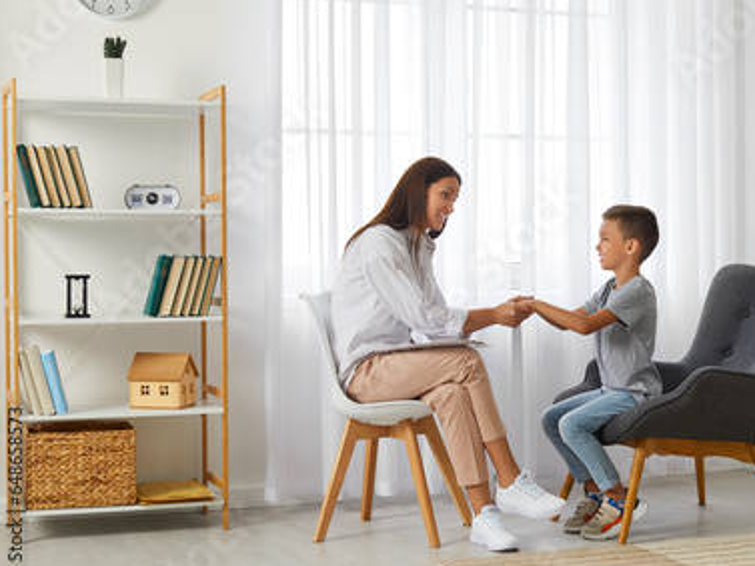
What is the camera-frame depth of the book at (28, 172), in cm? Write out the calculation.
Edge pixels: (18, 144), (36, 208)
Physical size parallel to the image plane ≈ 19.8 cm
Size in the image = √((36 - 18)² + (208 - 144)²) = 66 px
Focal length ≈ 1200 px
Depth = focal length × physical size / size in the image = 1200 × 19.8 / 66 = 360.0 cm
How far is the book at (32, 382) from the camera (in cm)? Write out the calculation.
Edge pixels: (21, 348), (38, 416)
Physical size parallel to the image plane ≈ 21.2 cm
Size in the image = √((38 - 21)² + (416 - 348)²) = 70 px
Depth = focal length × physical size / size in the image = 1200 × 21.2 / 70 = 363.4 cm
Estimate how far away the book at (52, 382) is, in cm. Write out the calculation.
Edge pixels: (46, 351), (61, 414)
Physical size parallel to the image plane ≈ 19.7 cm
Size in the image = √((61 - 46)² + (414 - 351)²) = 65 px
Depth = focal length × physical size / size in the image = 1200 × 19.7 / 65 = 363.7 cm
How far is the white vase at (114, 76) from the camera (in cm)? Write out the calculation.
Edge pixels: (113, 58), (113, 98)
Physical size parallel to the image plane ≈ 12.7 cm
Size in the image = 98 - 58 = 40 px
Depth = focal length × physical size / size in the image = 1200 × 12.7 / 40 = 381.0 cm
